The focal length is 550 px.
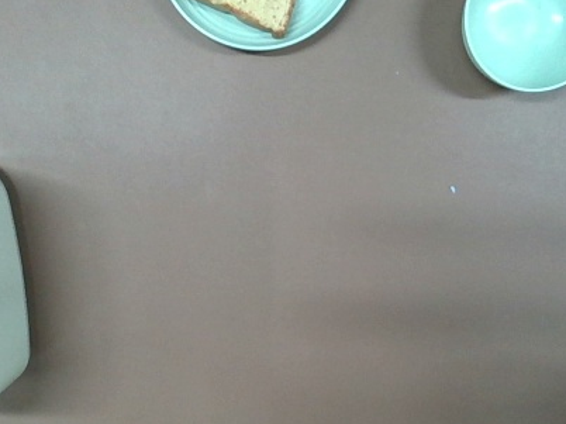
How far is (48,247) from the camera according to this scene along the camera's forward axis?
58.8 centimetres

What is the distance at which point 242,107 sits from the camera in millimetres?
575

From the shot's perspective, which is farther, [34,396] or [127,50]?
[34,396]

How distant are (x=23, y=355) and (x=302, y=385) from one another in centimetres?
31.0

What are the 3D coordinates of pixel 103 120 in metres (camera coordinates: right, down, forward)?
(-0.188, -0.095, 0.575)

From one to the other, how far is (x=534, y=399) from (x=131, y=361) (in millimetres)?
462

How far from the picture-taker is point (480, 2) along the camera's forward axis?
542 millimetres

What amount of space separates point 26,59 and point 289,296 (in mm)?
370

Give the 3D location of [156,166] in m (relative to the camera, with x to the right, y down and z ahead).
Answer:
(-0.134, -0.047, 0.581)

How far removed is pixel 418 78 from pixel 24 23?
40.5 centimetres

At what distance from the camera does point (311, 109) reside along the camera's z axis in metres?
0.576

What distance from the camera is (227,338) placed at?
601 mm

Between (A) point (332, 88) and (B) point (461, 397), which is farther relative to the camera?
(B) point (461, 397)

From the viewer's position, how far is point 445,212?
1.930ft

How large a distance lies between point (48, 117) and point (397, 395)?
0.488 m

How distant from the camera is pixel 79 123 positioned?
1.885ft

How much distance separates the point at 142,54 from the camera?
0.568 m

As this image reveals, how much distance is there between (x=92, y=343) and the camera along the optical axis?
601mm

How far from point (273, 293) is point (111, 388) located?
0.219 metres

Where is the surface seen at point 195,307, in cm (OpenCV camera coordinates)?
(-9.8, 10.7, 59.7)
